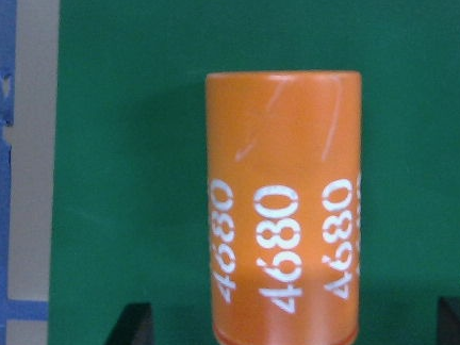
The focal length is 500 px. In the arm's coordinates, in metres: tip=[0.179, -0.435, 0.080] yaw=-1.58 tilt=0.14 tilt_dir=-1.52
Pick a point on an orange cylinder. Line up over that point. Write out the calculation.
Orange cylinder: at (282, 129)
Going straight down, the gripper lands at: (292, 313)
Gap right in the picture ~ -0.008 m
Gap up in the picture ~ 0.063 m
Picture right, in the arm's axes = (cos(yaw), sin(yaw)) = (cos(-1.58), sin(-1.58)) = (-0.009, -1.000)
Picture up, in the arm's axes = (-sin(yaw), cos(yaw)) = (1.000, -0.009)
Move = gap right * picture right + gap up * picture up = -0.008 * (-0.009, -1.000) + 0.063 * (1.000, -0.009) = (0.063, 0.007) m
Goal = tip + move = (0.179, -0.435) + (0.063, 0.007) = (0.242, -0.428) m
Distance to move = sqrt(0.063**2 + 0.007**2) = 0.063 m
Lined up before moving (within 0.02 m)? 0.063 >= 0.02, so no
